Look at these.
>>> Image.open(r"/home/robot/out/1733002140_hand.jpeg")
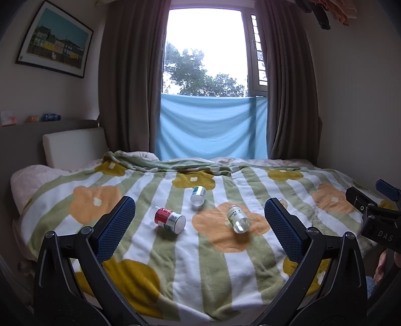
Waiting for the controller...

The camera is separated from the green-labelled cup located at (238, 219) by 45.4 centimetres.
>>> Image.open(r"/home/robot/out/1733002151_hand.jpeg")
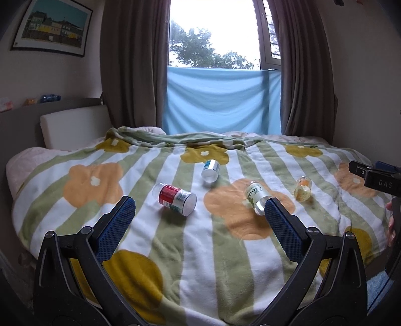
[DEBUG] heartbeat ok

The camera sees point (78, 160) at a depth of 55.4 centimetres.
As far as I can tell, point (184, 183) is 57.0 centimetres from the camera.
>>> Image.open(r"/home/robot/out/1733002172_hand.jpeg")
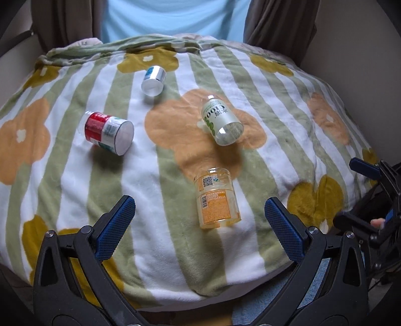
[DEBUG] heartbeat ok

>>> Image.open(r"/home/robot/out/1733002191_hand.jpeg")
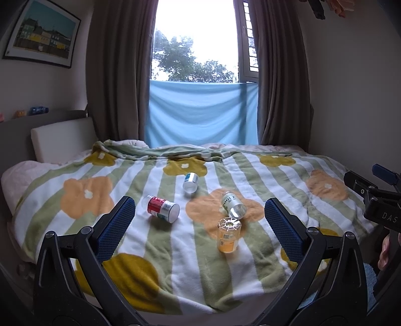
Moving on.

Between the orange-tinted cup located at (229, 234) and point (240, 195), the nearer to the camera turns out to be the orange-tinted cup located at (229, 234).
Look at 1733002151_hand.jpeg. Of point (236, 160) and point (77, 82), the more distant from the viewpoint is point (77, 82).
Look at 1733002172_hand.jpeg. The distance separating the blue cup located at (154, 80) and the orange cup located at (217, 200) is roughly 33.4 centimetres.
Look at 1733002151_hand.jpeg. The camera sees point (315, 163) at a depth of 59.8 centimetres.
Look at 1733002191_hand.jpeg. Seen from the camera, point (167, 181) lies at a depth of 72.8 centimetres.
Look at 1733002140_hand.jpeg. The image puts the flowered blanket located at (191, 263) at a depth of 33.3 centimetres.
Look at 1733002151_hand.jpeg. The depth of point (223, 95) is 129.9 centimetres.
